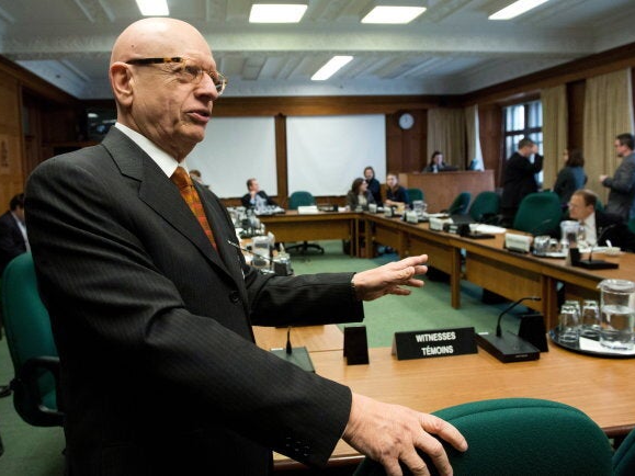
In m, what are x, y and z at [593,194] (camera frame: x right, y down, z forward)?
(2.13, -0.33, 4.35)

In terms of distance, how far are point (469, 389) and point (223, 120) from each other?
10.6 meters

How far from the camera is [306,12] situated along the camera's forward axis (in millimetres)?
6682

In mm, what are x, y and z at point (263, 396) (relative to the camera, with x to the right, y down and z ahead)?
(-72, 213, 766)

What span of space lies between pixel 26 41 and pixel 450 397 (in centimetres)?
715

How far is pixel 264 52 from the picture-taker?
7.32m

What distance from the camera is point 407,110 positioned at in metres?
12.2

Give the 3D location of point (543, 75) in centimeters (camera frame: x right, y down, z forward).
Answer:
(368, -265, 922)

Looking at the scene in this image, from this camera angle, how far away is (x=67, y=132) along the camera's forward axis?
10606 millimetres

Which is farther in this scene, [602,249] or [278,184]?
[278,184]

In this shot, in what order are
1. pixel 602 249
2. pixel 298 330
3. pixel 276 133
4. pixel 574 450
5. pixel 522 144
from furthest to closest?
pixel 276 133, pixel 522 144, pixel 602 249, pixel 298 330, pixel 574 450

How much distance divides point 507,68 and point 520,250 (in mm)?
7241

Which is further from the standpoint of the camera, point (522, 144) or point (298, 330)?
point (522, 144)

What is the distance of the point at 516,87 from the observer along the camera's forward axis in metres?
10.0

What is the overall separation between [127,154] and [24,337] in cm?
140

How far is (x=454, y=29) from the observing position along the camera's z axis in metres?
7.49

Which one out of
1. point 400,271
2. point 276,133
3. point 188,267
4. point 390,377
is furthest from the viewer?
point 276,133

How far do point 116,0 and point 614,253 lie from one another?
5.30 metres

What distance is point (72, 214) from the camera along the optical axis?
0.84 meters

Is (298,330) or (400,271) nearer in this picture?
(400,271)

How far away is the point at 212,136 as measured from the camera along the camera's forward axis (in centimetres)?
1150

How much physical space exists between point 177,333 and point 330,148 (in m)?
11.3

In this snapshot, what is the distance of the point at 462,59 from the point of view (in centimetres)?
1005
